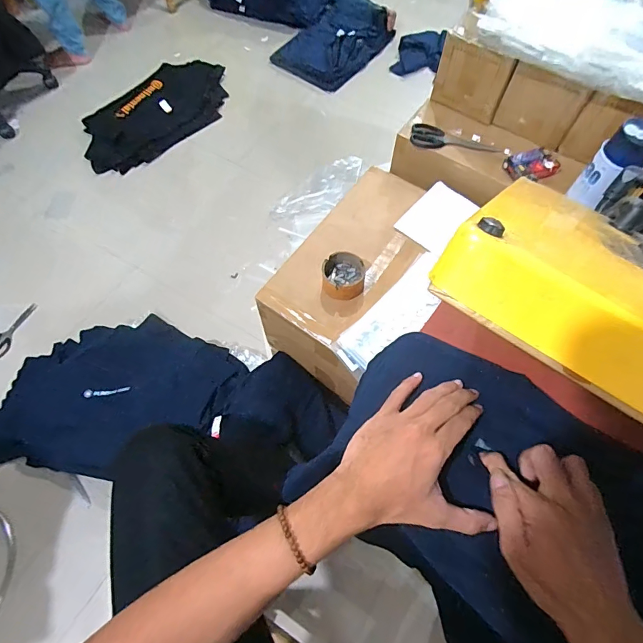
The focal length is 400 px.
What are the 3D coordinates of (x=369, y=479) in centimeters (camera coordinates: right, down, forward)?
(4.4, 14.4, 36.4)

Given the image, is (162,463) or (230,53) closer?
(162,463)

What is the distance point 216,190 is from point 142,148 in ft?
1.034

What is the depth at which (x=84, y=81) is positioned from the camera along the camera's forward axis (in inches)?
61.33

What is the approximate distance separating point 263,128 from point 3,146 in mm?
1004

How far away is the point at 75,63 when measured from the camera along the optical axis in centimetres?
156.6

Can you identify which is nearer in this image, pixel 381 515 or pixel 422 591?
pixel 381 515

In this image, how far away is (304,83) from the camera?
5.628 feet

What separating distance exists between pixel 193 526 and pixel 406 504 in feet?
1.167

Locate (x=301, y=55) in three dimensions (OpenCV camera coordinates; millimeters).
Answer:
(-83, -1120, 1672)

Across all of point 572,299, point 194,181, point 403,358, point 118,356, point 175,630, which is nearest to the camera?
point 572,299

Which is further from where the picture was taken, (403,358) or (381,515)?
(403,358)

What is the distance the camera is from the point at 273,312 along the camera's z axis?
2.531 ft

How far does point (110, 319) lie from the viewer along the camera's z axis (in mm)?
1309

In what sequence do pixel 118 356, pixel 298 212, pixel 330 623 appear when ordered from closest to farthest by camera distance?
1. pixel 330 623
2. pixel 118 356
3. pixel 298 212

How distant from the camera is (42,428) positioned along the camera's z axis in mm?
1210

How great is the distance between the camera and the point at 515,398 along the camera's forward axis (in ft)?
1.427

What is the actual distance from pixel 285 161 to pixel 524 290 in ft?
5.731

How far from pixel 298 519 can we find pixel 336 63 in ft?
5.856

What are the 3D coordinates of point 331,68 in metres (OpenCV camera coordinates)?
(0.040, -1.048, 1.648)

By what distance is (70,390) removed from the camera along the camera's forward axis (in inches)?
49.36

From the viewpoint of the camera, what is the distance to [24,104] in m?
1.525

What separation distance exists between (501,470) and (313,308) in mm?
450
